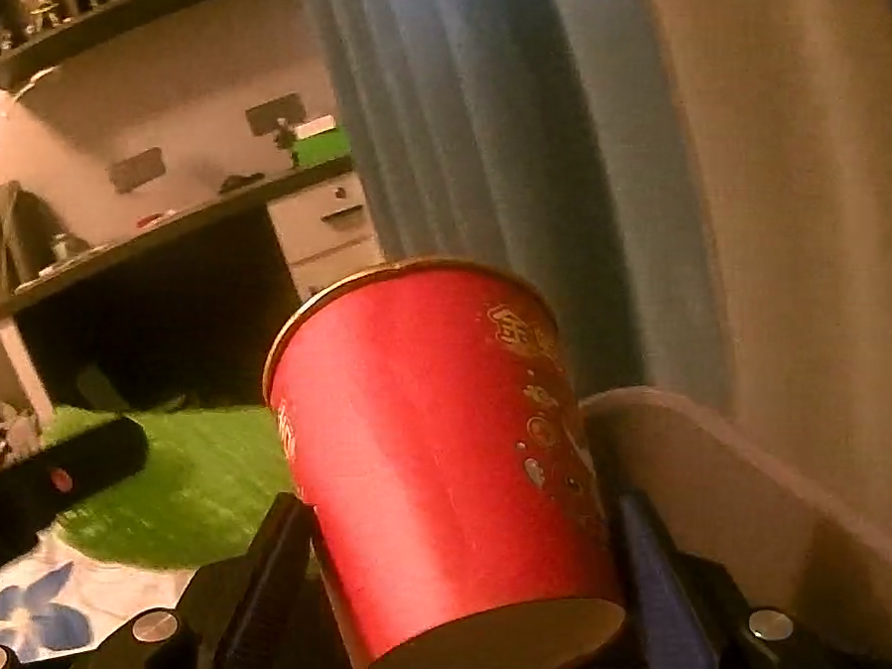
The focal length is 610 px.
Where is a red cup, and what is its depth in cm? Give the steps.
Pixel: (422, 400)
Edge pixels: (317, 514), (583, 439)
Span in the image = √((583 - 317)² + (514 - 439)²) = 276 px
True span ≈ 5.2 cm
Depth = focal length · true span / span in the image = 610 · 5.2 / 276 = 11.5 cm
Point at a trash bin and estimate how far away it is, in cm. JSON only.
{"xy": [780, 539], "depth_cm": 21.7}
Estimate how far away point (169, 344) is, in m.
1.515
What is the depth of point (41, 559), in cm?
29.8
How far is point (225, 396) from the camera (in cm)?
158.1
